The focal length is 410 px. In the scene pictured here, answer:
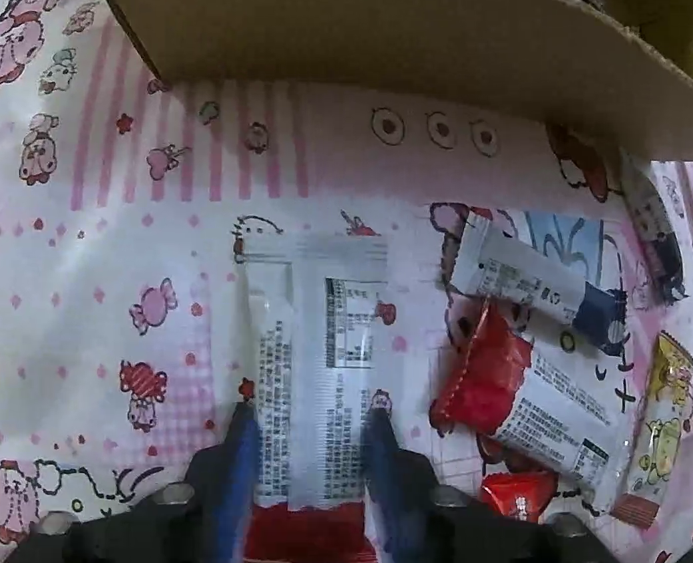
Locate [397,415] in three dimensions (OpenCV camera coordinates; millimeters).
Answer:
(17, 44, 129)

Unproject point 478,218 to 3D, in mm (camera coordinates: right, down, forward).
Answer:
(50, -24, 149)

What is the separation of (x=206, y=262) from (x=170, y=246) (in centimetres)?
1.3

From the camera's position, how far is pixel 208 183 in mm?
127

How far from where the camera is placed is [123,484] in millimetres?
101

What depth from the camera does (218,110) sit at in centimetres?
13.3

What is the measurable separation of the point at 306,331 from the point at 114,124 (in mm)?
99

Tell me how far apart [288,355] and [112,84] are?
0.119 metres

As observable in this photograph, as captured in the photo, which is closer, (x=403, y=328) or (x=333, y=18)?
(x=333, y=18)

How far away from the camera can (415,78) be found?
13.9 centimetres

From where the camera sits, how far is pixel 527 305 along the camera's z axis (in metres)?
0.142

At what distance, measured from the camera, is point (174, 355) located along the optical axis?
0.114m

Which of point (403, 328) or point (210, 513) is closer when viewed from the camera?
point (210, 513)

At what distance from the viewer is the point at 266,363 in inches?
4.50

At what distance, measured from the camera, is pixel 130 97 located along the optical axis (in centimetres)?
12.4

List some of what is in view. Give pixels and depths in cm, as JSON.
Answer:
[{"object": "pink cartoon-print sheet", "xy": [41, 301], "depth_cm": 10.4}, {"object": "dark bar", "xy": [654, 227], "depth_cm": 17.2}, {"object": "red-and-white pack", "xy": [520, 400], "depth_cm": 12.7}, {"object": "cardboard box", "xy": [374, 14], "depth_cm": 8.9}, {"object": "white-and-blue bar", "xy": [540, 287], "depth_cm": 13.9}]

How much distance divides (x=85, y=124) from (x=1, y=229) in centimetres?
4.7

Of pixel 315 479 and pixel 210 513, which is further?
pixel 315 479
